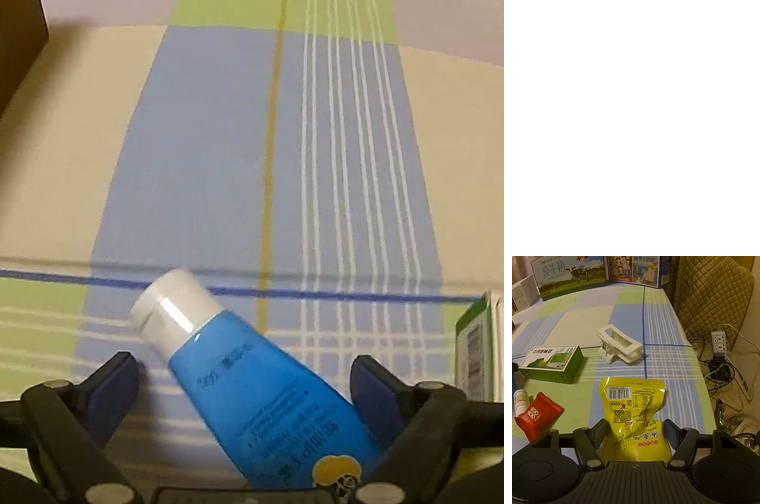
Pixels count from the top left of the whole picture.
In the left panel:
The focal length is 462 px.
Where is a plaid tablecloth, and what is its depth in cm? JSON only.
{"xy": [320, 137], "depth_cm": 21.0}
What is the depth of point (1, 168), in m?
0.194
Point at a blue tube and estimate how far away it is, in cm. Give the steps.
Position in the image: (258, 402)
Endpoints: (205, 425), (286, 353)
Apparent span = sqrt((286 - 205)^2 + (425 - 353)^2) = 108 px
True span ≈ 3.4 cm
Distance from the camera = focal length * true span / apparent span = 462 * 3.4 / 108 = 14.5 cm
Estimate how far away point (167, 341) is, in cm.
14.2
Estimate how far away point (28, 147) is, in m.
0.201
